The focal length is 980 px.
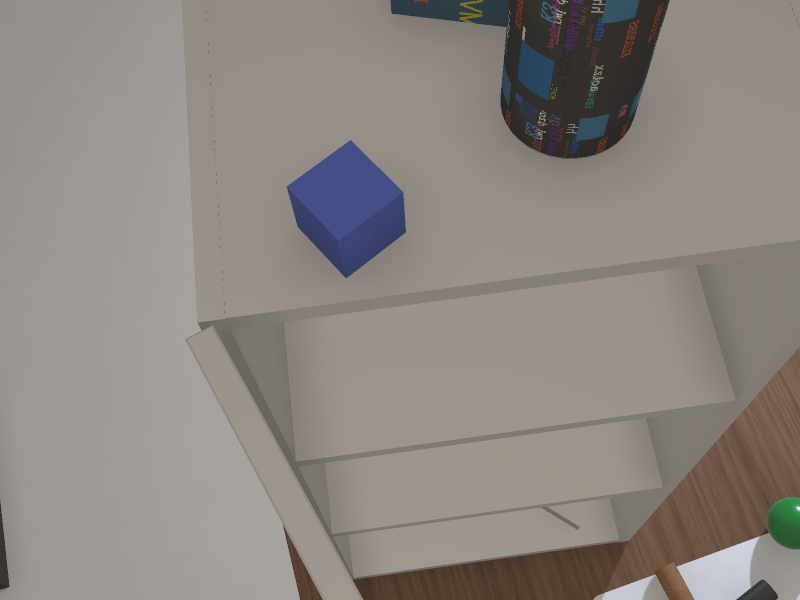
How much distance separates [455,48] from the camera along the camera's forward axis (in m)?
0.503

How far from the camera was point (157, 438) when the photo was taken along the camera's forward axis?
182.1 centimetres

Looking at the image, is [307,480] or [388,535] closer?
[307,480]

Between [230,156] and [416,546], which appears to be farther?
[416,546]

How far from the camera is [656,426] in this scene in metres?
0.879

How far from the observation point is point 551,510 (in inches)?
43.89

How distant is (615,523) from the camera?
1110 mm

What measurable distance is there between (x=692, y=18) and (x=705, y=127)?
68mm

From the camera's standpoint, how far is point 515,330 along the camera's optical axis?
0.695 m

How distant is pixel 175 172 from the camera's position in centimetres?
206.8

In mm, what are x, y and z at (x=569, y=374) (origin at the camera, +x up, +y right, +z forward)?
(-52, 118, 679)

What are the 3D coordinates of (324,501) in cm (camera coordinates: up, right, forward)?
(-17.4, -6.5, 84.5)

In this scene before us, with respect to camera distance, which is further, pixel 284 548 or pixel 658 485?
pixel 284 548

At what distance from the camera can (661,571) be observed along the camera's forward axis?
3.528 feet

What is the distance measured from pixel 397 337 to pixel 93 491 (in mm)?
1264

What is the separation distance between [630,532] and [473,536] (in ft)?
0.572

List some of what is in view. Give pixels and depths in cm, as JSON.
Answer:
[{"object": "block", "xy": [348, 208], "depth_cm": 42.3}]

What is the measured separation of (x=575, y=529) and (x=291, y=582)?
0.745 m
